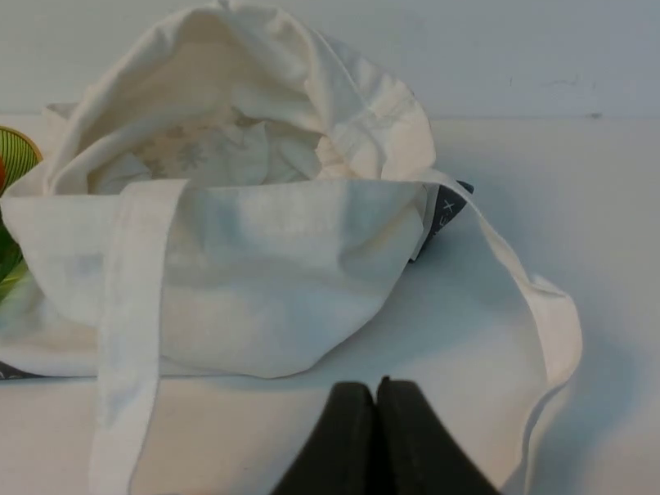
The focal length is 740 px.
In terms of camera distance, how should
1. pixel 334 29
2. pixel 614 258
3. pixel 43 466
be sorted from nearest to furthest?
pixel 43 466 < pixel 614 258 < pixel 334 29

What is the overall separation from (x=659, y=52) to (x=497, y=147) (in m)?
0.139

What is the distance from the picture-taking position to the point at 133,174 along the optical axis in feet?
1.294

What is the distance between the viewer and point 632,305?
14.70 inches

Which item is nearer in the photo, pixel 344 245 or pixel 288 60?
pixel 344 245

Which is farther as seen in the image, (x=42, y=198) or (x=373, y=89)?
(x=373, y=89)

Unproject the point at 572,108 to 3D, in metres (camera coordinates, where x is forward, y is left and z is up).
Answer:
(0.558, -0.183, 0.105)

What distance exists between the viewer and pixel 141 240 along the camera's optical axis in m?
0.271

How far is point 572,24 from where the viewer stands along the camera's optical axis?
0.520m

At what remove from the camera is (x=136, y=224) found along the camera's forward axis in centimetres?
27.5

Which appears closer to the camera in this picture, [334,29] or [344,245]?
[344,245]

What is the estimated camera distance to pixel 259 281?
31.5 cm

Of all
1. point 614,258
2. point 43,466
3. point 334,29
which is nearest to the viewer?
point 43,466

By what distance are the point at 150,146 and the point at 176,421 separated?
0.176 metres

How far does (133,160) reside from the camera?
1.299ft

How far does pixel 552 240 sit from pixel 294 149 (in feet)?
0.546

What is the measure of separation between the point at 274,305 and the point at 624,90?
36.4 centimetres

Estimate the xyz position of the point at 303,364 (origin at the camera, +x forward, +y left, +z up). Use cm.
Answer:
(32.4, 1.1, -5.1)

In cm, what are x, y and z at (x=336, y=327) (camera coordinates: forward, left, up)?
(32.7, -0.3, -3.5)

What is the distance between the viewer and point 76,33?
53.6cm

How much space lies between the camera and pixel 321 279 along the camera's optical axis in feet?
1.056

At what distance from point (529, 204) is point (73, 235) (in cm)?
27.1

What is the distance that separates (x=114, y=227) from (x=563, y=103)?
0.392 meters
